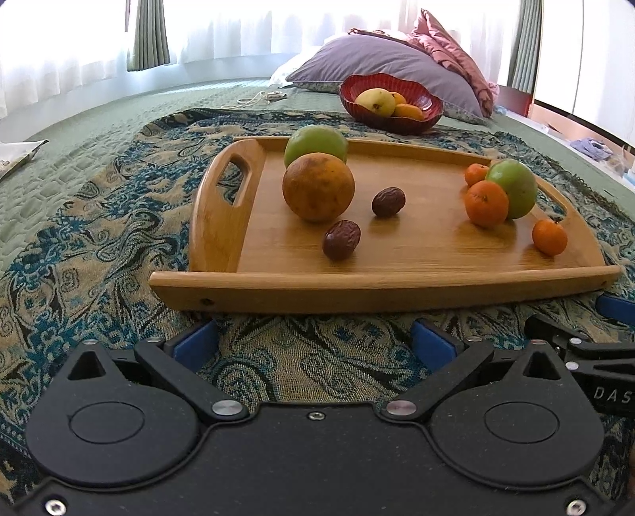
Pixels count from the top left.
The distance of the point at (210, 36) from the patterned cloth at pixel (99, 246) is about 166.3 cm.
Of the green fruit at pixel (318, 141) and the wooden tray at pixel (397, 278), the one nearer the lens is the wooden tray.
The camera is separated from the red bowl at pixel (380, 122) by 49.6 cm.
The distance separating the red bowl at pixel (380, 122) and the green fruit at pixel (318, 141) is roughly 31.8 cm.
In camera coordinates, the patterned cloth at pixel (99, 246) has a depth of 19.9 cm.
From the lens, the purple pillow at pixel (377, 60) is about 83.8 cm away.
